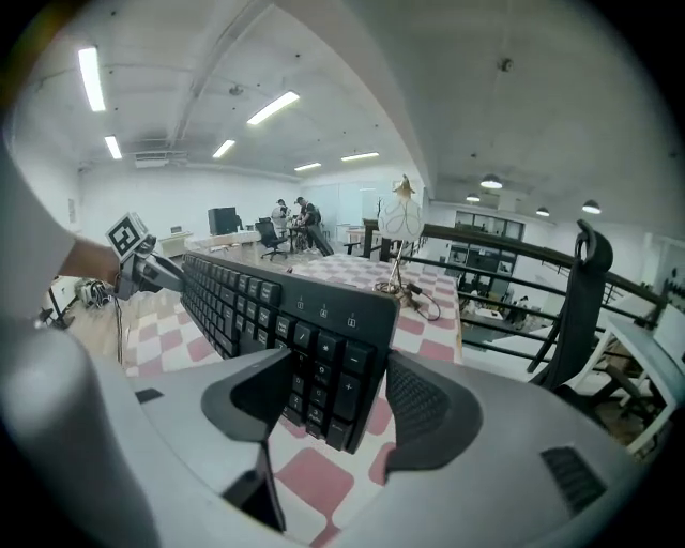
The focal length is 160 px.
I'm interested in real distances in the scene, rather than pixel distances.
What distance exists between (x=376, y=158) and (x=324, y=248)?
4906 millimetres

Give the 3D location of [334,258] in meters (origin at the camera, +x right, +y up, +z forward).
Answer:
(-0.039, 0.092, 1.071)

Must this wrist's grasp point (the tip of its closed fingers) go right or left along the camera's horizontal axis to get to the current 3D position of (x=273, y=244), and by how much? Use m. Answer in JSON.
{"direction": "left", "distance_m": 1.688}

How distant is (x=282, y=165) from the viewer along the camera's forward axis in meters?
5.97

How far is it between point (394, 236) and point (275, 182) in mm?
7302

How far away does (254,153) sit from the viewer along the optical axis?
15.892 ft

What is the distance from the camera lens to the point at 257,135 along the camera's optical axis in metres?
3.70

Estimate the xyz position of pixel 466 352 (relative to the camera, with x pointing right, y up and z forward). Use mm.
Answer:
(1057, -676, 1077)

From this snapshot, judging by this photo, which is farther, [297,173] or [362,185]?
[297,173]

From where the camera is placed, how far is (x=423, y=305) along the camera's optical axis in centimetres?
52.8

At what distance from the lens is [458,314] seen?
47.2cm

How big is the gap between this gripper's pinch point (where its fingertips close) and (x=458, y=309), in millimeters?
588

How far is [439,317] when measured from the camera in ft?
1.51

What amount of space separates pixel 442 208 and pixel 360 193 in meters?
3.81

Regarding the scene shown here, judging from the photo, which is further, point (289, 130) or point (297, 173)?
point (297, 173)

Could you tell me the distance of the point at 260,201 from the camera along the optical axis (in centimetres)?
575.0

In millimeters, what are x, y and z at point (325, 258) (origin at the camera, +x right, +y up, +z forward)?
(-95, 91, 1063)

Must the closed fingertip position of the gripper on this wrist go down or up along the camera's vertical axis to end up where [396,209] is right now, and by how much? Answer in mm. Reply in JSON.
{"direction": "up", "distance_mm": 217}

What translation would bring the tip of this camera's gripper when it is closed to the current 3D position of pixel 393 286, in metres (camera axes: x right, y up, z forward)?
(0.200, 0.002, 0.465)

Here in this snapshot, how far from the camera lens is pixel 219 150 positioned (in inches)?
117.97

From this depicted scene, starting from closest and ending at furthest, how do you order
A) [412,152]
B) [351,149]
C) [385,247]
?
[385,247]
[412,152]
[351,149]

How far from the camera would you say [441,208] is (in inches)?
243.75

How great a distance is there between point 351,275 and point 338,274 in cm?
6.3

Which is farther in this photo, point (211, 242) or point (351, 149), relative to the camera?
point (351, 149)

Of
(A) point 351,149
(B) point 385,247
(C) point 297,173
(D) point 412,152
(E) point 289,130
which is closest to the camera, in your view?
(B) point 385,247

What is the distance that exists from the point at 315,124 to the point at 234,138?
8.425 ft

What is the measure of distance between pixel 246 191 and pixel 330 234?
3684mm
